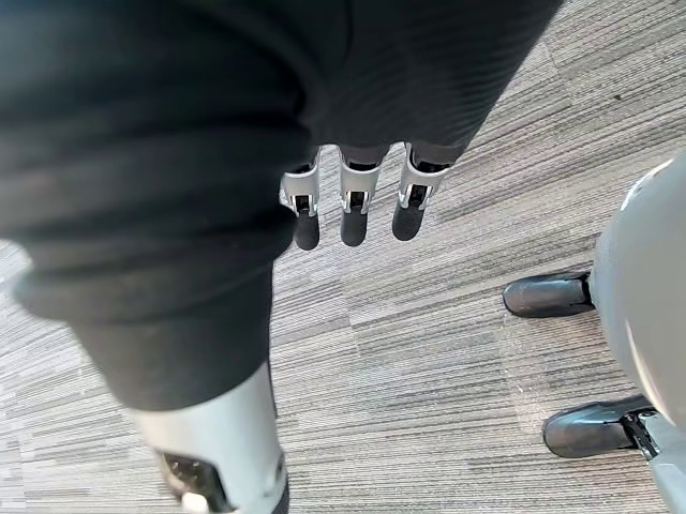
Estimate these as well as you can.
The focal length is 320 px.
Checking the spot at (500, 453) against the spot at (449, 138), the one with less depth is the spot at (449, 138).
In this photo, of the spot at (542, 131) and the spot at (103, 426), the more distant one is the spot at (103, 426).
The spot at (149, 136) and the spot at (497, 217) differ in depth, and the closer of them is the spot at (149, 136).
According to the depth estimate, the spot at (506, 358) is 55.3 centimetres from the camera.
